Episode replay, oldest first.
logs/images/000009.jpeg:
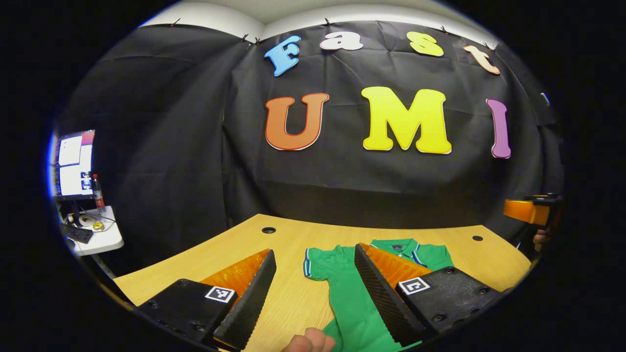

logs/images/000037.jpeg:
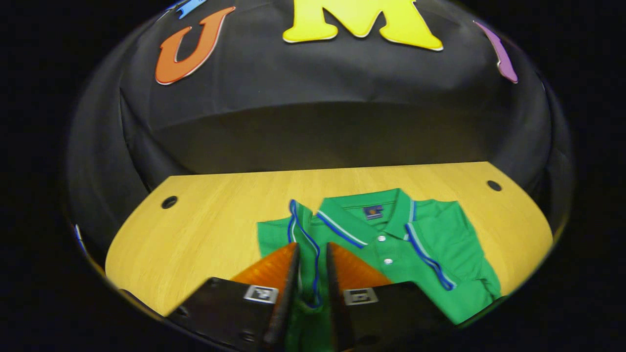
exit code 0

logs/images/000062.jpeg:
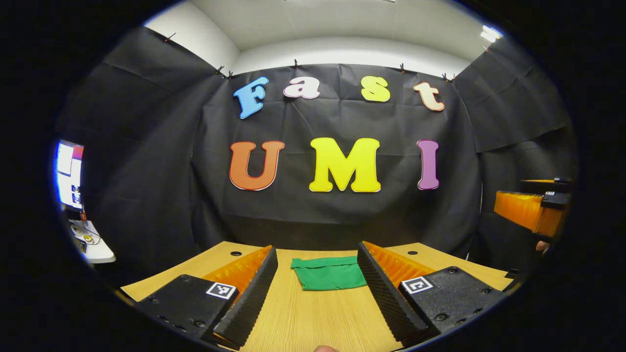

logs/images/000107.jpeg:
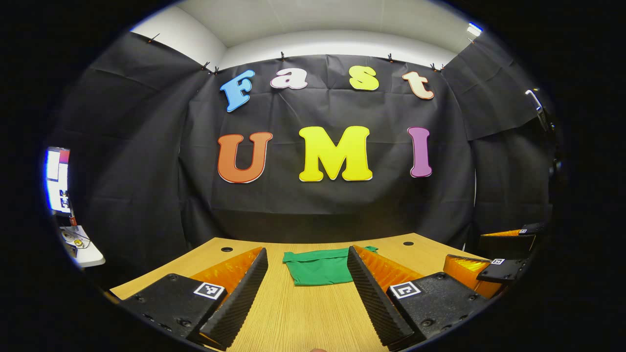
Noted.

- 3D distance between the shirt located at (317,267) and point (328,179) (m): 0.453
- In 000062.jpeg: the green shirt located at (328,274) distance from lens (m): 0.488
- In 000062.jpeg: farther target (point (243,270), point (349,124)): point (349,124)
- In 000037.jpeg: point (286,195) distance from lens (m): 0.346
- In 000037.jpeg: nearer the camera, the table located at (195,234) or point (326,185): table located at (195,234)
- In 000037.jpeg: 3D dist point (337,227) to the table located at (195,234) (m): 0.286
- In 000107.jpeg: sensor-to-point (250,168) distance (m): 0.759
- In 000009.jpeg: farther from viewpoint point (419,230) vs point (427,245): point (419,230)
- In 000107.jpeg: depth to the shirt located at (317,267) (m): 0.470
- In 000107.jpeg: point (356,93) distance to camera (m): 0.772
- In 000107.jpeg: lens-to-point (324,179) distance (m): 0.753
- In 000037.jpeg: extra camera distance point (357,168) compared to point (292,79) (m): 0.172
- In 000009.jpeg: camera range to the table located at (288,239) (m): 0.499
